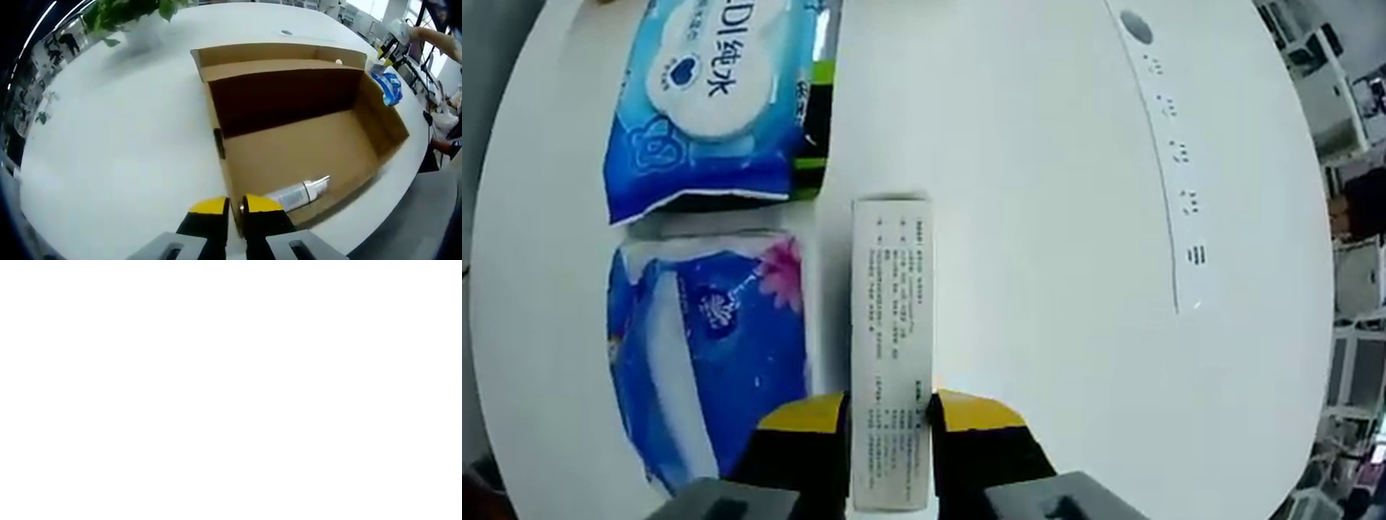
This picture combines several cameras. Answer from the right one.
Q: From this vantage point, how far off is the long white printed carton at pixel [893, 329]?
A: 12.1 centimeters.
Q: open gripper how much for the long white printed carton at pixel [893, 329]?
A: 2.7 centimeters.
